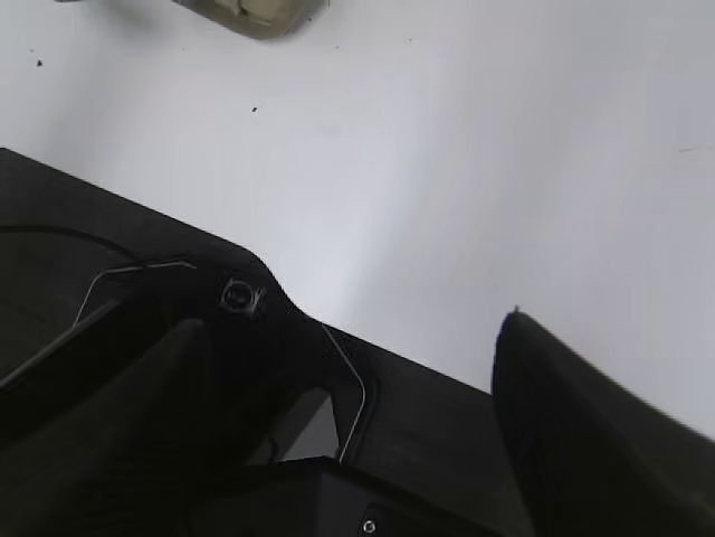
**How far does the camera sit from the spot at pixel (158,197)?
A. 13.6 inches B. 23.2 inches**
A

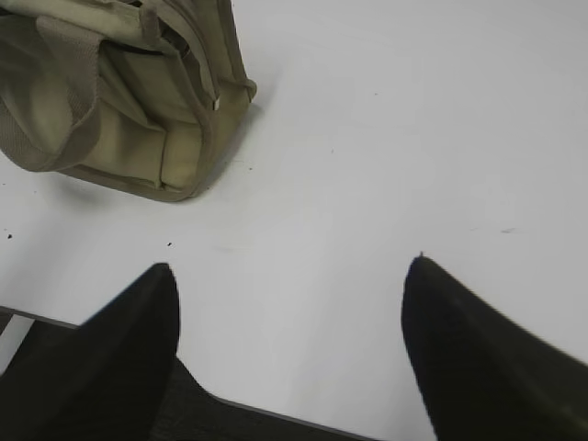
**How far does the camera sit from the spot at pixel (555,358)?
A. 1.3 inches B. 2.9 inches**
B

